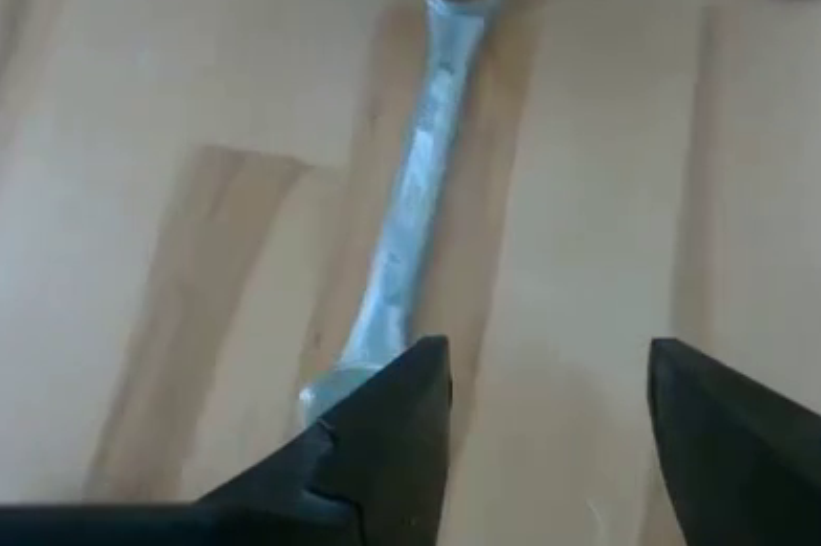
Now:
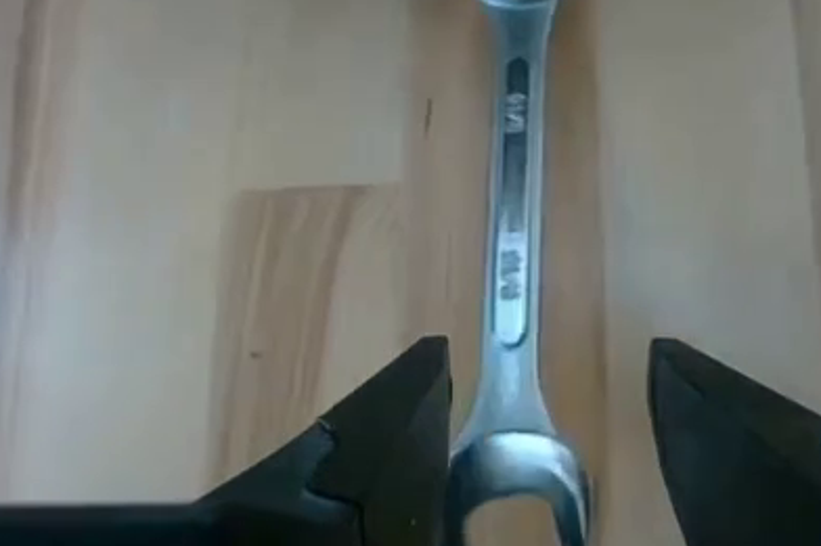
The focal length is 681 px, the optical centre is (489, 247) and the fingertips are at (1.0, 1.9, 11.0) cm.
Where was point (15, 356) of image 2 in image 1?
out of view
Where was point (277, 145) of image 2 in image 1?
[237, 110]
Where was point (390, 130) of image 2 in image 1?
[339, 116]
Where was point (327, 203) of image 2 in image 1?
[271, 173]
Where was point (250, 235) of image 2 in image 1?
[197, 188]
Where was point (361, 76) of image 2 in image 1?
[320, 60]
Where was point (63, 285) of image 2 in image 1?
[15, 199]
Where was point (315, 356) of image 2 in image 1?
[229, 310]
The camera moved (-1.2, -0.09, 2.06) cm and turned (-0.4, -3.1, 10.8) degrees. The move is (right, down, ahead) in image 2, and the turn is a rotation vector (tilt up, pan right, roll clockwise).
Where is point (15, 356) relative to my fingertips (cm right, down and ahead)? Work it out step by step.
In image 1: out of view, so can't triangulate
Depth ≈ 15.6 cm
Right of the camera = (x - centre x) · depth / focal length = (15 - 489) · 15.6 / 681 = -10.9 cm
Down from the camera = (y - centre y) · depth / focal length = (356 - 247) · 15.6 / 681 = 2.5 cm
From the fingertips = (right, down, depth) - fingertips = (-10.9, 2.5, 15.6) - (1.0, 1.9, 11.0) = (-11.9, 0.6, 4.6) cm
Between the fingers? no
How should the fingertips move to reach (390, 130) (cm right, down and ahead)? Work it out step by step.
In image 1: (339, 116)
Lens distortion: small
Without the rotation = (339, 116) rotated by (0.4, 3.1, -10.8) degrees = (355, 139)
Parallax in x = 355 - 390 = -35 px
Pixels from centre = 355 - 489 = -134 px
Depth = (focal length · move right - pixels from centre · move ahead) / parallax = (681 · (-1.2) - (-134) · 2.06) / (-35) = (-817.2 - (-276.04)) / (-35) = -541.16 / (-35) = 15.5 cm
Right of the camera = (x - centre x) · depth / focal length = (390 - 489) · 15.5 / 681 = -2.3 cm
Down from the camera = (y - centre y) · depth / focal length = (130 - 247) · 15.5 / 681 = -2.7 cm
From the fingertips = (right, down, depth) - fingertips = (-2.3, -2.7, 15.5) - (1.0, 1.9, 11.0) = (-3.3, -4.6, 4.5) cm
Between the fingers? no
